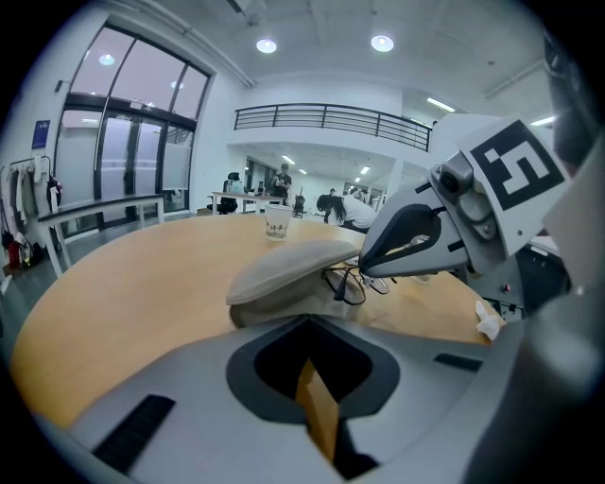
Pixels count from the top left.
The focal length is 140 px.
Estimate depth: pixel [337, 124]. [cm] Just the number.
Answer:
309.6
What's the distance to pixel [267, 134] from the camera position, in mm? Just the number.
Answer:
3440
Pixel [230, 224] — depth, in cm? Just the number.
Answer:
44.2
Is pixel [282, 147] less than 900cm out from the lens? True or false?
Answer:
True
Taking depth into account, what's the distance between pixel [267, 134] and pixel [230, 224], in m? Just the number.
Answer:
4.322
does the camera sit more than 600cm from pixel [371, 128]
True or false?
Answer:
False
